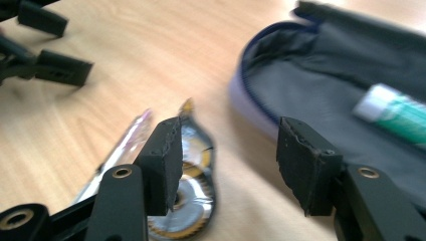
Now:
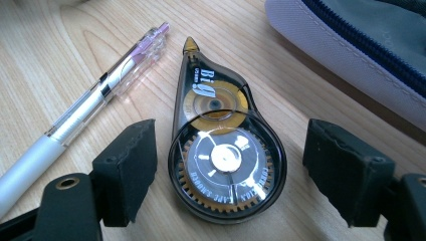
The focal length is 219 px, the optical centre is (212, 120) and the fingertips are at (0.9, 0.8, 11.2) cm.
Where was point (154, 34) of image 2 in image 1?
[140, 122]
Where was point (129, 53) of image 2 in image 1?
[123, 138]
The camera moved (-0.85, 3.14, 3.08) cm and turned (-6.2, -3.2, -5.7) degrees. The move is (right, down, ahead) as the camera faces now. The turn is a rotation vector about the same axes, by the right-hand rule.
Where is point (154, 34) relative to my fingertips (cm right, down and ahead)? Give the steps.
In image 1: (140, 122)
Lens distortion: small
Without the rotation = (140, 122) rotated by (6.2, 3.2, 5.7) degrees = (154, 92)
Parallax in y = 92 - 34 = 58 px
Pixels from centre = 92 - 120 = -28 px
Depth = (focal length * move down - pixels from centre * move ahead) / parallax = (219 * 3.14 - (-28) * 3.08) / 58 = (687.66 - (-86.24)) / 58 = 773.9 / 58 = 13.3 cm
Right of the camera = (x - centre x) * depth / focal length = (154 - 212) * 13.3 / 219 = -3.5 cm
Down from the camera = (y - centre y) * depth / focal length = (34 - 120) * 13.3 / 219 = -5.2 cm
From the fingertips = (right, down, depth) - fingertips = (-3.5, -5.2, 13.3) - (0.9, 0.8, 11.2) = (-4.4, -6.0, 2.1) cm
Between the fingers? no
